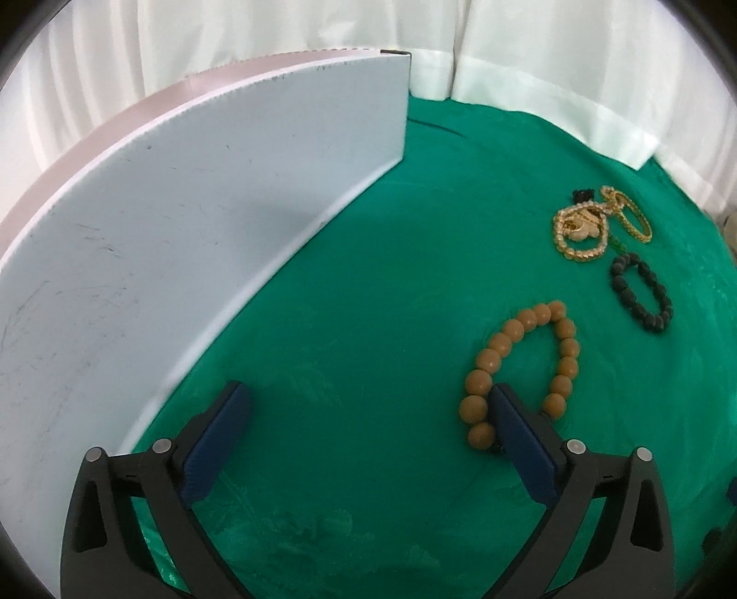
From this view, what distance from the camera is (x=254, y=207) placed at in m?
0.115

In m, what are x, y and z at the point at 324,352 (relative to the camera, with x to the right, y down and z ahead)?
(-0.019, 0.020, 0.127)

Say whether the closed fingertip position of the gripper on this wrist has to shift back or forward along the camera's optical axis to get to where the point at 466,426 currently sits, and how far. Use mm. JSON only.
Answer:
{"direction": "back", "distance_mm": 24}

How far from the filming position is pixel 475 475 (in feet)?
0.310

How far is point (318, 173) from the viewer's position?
0.142 m

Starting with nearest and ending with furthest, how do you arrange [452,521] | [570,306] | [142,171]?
[142,171] → [452,521] → [570,306]

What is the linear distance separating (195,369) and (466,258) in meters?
0.161

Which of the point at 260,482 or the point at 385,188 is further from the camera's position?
the point at 385,188

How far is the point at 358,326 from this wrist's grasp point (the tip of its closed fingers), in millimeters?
27

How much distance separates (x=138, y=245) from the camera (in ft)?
0.229

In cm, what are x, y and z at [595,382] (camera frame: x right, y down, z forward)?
(12.4, 4.0, 11.2)

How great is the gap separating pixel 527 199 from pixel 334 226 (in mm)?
166

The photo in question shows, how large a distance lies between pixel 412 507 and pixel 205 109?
161 mm

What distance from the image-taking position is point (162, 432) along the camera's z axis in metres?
0.099

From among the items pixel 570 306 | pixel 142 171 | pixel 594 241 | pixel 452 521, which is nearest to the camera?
pixel 142 171

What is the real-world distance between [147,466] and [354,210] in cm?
18.1

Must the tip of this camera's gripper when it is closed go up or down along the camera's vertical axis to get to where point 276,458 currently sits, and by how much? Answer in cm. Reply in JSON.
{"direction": "down", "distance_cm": 2.6}

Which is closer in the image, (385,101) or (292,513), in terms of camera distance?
(292,513)

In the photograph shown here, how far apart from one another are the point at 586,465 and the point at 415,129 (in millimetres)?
342

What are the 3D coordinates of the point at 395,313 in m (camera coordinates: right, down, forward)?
(0.014, 0.002, 0.139)

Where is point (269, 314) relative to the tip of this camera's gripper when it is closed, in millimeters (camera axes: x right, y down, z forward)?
(-49, -32, 7)

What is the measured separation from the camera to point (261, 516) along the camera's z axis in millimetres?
84

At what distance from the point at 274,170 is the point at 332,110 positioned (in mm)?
49

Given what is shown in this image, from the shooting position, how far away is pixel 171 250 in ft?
0.277

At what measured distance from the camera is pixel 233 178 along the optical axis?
0.095 meters

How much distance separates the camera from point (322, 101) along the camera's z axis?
11.2cm

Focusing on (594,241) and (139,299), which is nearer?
(139,299)
